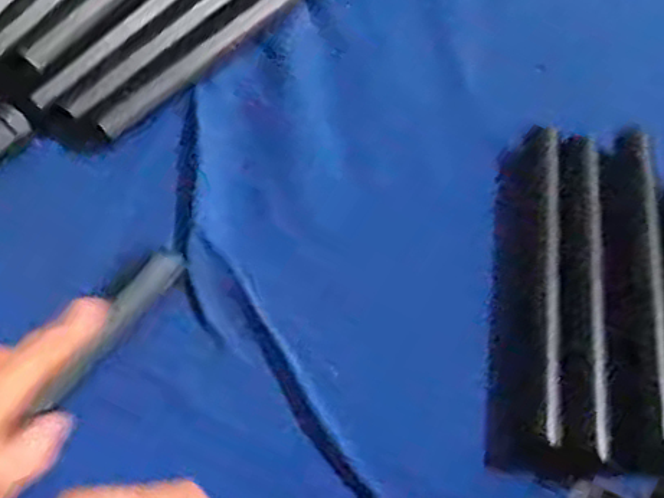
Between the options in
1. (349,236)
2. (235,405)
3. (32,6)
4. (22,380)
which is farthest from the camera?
(32,6)

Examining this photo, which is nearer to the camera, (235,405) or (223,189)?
(235,405)

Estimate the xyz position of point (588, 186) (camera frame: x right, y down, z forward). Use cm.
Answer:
(15.7, -3.9, 55.2)

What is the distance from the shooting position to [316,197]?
551 mm

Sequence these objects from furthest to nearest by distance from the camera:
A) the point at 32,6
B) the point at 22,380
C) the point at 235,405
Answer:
the point at 32,6 > the point at 235,405 > the point at 22,380

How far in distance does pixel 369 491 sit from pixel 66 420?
16.0cm

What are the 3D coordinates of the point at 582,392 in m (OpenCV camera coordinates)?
(0.129, 0.074, 0.468)

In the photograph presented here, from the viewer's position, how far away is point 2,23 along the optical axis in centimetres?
58.9

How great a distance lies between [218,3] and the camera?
0.638m

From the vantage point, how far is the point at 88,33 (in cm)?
60.3

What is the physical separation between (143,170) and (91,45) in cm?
10.8

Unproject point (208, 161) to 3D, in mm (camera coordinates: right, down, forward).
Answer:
(-77, -54, 549)

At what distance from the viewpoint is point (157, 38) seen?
2.016 ft

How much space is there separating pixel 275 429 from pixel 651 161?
0.291m

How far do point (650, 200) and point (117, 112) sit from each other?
34.1 centimetres

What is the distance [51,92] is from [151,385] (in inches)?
8.60

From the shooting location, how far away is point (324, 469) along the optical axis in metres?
0.455

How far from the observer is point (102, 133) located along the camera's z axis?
0.570 meters

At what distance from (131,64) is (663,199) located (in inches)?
13.98

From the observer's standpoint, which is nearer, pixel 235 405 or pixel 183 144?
pixel 235 405

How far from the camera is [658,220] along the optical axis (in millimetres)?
540

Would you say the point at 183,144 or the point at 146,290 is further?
the point at 183,144

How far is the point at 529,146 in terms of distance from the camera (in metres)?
0.580
